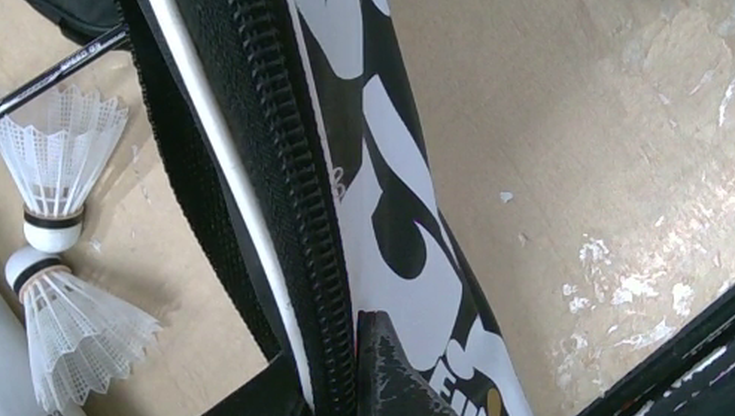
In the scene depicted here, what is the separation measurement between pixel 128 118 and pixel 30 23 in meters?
0.072

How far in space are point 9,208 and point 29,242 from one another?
0.037 meters

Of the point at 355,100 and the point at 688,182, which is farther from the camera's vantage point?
the point at 688,182

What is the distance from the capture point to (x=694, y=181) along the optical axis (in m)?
0.271

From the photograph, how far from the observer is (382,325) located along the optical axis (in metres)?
0.145

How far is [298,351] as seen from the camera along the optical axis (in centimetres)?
9.7

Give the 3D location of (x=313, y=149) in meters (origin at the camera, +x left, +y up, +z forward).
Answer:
(0.007, 0.008, 0.087)

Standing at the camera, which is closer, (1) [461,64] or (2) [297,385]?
(2) [297,385]

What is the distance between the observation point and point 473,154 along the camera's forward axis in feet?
0.950

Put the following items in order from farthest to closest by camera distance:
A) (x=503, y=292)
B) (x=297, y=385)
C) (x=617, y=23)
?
(x=503, y=292), (x=617, y=23), (x=297, y=385)

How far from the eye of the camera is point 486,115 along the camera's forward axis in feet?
0.939

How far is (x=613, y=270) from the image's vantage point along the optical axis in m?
0.283

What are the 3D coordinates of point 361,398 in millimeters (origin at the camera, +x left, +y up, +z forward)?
(1, -29, 96)

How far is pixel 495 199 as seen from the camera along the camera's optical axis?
29.0 cm

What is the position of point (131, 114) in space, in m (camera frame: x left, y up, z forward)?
(0.117, 0.047, 0.322)

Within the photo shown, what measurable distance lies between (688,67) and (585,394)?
0.152 m

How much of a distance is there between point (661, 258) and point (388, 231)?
16.8 centimetres

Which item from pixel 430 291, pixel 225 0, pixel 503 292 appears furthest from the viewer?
pixel 503 292

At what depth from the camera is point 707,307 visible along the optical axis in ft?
0.906

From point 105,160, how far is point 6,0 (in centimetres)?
10.5

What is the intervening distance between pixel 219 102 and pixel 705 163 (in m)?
0.250

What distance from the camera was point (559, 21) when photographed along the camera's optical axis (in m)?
0.275

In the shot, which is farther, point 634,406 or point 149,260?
point 149,260
